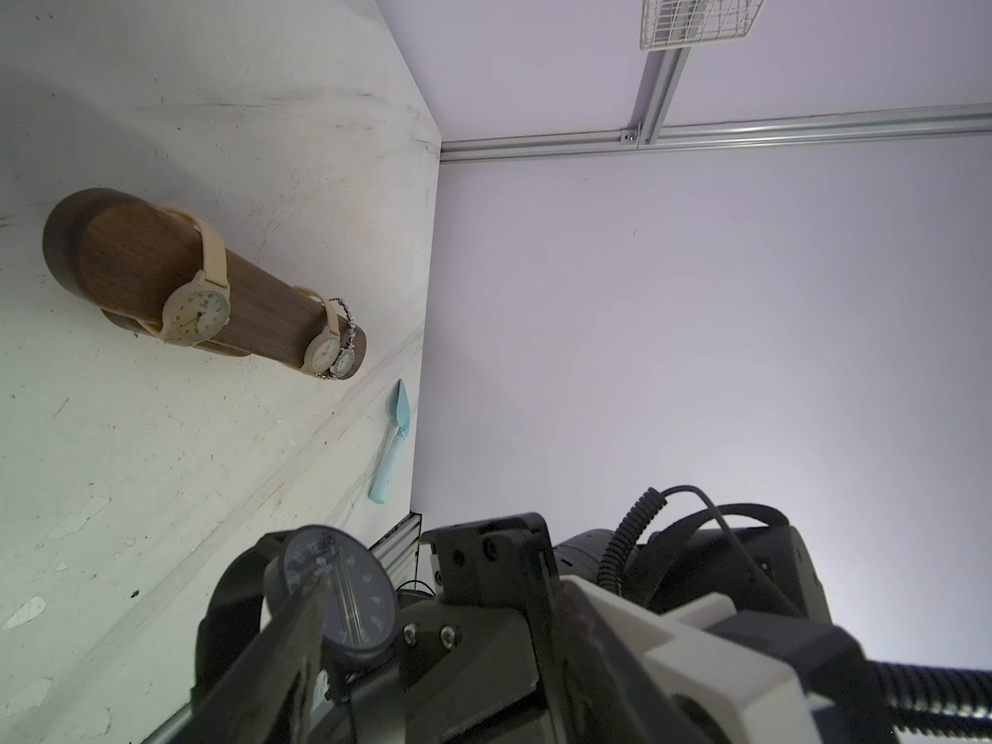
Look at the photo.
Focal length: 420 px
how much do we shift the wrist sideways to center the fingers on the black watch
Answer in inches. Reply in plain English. Close to 1.1 in to the left.
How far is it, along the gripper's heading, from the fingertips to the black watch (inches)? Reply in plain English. 0.6 in.
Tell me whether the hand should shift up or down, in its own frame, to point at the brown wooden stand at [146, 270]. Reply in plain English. Go up.
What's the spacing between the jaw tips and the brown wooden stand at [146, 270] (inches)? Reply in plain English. Estimated at 7.6 in.
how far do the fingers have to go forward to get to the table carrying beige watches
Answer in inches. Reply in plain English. Looks like 7.1 in.
